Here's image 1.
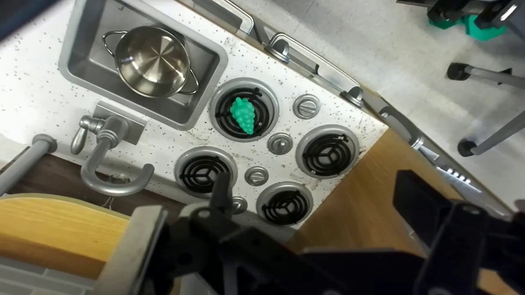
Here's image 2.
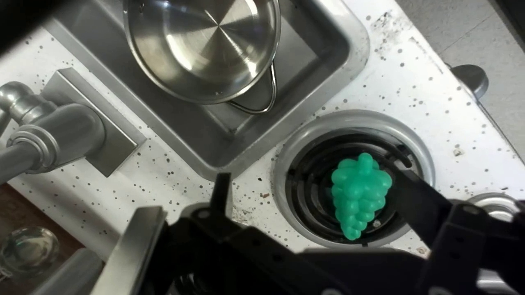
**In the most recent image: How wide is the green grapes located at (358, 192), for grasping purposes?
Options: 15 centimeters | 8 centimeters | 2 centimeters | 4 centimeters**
4 centimeters

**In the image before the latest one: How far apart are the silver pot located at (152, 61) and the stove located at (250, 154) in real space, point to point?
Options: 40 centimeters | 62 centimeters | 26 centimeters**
26 centimeters

